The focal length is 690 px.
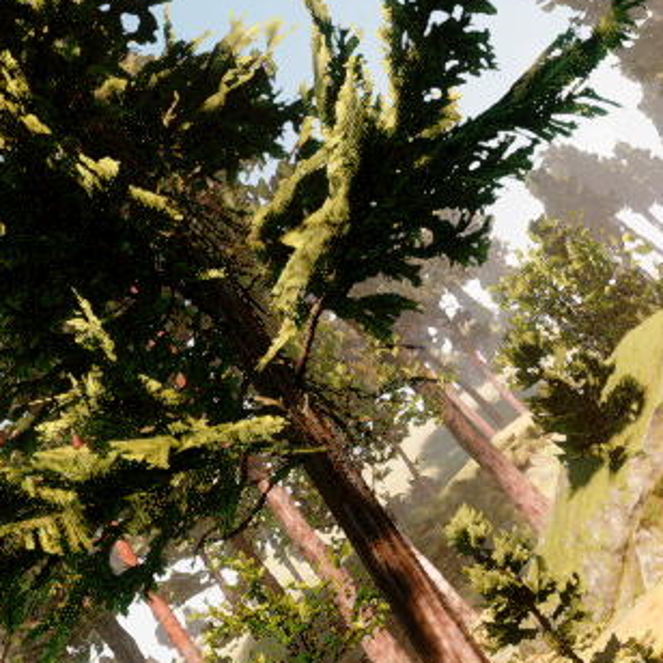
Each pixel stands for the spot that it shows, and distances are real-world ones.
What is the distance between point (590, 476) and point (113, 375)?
17.1 m

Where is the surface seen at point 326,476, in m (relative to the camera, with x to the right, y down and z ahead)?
(-0.03, 1.07, 5.40)

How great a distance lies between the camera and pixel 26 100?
509 cm

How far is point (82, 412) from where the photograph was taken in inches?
155

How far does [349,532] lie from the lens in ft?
17.3

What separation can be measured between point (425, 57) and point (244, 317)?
2758 millimetres

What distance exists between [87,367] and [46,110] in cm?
243

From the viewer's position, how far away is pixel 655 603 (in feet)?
45.3

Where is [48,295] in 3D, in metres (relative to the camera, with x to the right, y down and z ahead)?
(-2.91, -0.42, 7.25)

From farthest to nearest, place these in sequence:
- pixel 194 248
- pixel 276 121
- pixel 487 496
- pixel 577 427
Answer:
pixel 487 496, pixel 577 427, pixel 276 121, pixel 194 248

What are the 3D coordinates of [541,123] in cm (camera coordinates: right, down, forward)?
(138, -138, 434)

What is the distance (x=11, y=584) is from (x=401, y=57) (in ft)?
12.5

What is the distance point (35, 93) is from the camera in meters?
6.06

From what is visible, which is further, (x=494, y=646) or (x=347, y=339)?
(x=347, y=339)

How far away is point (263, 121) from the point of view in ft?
26.6

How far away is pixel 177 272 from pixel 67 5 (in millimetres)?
2368

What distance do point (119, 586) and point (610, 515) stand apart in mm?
14644

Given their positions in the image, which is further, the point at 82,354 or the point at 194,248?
the point at 82,354

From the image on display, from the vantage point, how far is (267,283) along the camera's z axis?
649cm

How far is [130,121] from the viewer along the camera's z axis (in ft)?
25.6

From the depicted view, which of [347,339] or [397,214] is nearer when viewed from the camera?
[397,214]

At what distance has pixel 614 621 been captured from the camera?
50.7 ft

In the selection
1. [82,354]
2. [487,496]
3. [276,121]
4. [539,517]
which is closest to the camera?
[82,354]
